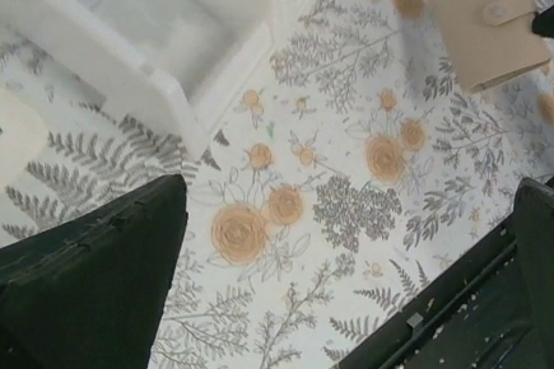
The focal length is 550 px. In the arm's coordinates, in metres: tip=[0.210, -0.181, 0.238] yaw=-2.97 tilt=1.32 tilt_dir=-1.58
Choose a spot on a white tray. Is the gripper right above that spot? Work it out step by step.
White tray: at (231, 48)
Going straight down, the gripper lands at: (127, 270)
Offset right in the picture ≈ 0.039 m
Offset up in the picture ≈ 0.147 m
Picture right, in the arm's axes = (cos(yaw), sin(yaw)) = (cos(-2.97), sin(-2.97)) = (-0.985, -0.171)
Picture up, in the arm's axes = (-sin(yaw), cos(yaw)) = (0.171, -0.985)
Move = offset right × picture right + offset up × picture up = 0.039 × (-0.985, -0.171) + 0.147 × (0.171, -0.985) = (-0.013, -0.151) m
Goal = tip + move = (0.210, -0.181) + (-0.013, -0.151) = (0.197, -0.332) m
Distance to move = √((-0.013)² + (-0.151)²) = 0.152 m
Lined up (within 0.02 m)? 0.152 ≥ 0.02, so no
